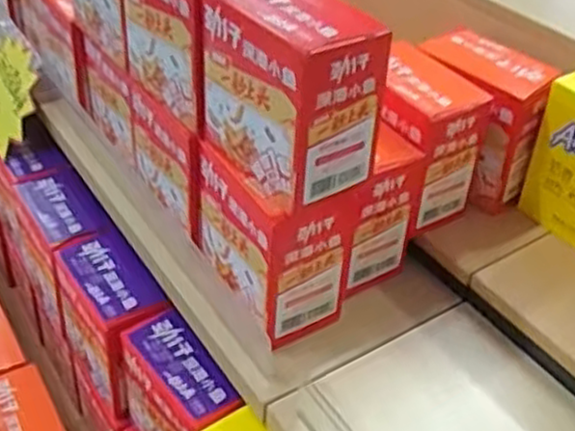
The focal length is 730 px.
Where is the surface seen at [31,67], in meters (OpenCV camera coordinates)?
(-0.308, -0.180, 0.890)

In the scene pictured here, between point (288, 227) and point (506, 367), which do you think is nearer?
point (288, 227)

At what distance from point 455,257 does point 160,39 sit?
31.2 centimetres

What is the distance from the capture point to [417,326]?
2.004 feet

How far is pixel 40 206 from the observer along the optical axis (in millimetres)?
796

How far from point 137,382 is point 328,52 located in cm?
36.8

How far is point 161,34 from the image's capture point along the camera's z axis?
1.901 feet

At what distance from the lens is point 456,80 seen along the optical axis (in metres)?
0.667

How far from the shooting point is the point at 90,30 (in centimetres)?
73.8

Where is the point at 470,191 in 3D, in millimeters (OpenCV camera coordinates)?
(170, -23, 675)

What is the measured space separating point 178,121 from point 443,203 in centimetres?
24.0

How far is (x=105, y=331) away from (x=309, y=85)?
0.347 meters

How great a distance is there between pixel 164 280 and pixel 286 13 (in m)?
0.304

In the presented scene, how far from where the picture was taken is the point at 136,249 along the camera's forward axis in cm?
72.5

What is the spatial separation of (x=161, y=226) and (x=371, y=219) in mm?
208

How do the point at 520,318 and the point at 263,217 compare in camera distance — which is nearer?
the point at 263,217

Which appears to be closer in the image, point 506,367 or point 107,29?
point 506,367

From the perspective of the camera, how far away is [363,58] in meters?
0.456

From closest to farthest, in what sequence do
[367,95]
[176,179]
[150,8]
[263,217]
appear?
[367,95]
[263,217]
[150,8]
[176,179]

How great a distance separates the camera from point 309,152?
474mm

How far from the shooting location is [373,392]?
55.0cm

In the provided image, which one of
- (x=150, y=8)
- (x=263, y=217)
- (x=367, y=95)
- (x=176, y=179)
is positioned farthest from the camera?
(x=176, y=179)

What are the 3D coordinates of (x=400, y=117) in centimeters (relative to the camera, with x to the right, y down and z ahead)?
(9.3, -8.1, 59.2)
